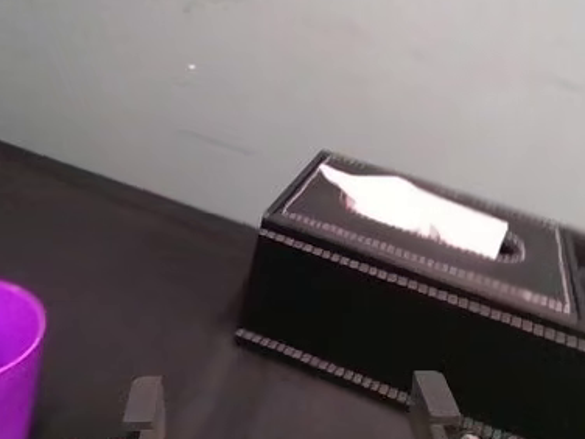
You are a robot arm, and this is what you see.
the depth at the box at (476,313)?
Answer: 0.327m
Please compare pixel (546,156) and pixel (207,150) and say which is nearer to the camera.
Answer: pixel (546,156)
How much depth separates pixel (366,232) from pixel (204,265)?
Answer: 0.107m
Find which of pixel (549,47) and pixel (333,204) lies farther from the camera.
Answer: pixel (549,47)
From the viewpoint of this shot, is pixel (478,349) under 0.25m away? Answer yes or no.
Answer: no
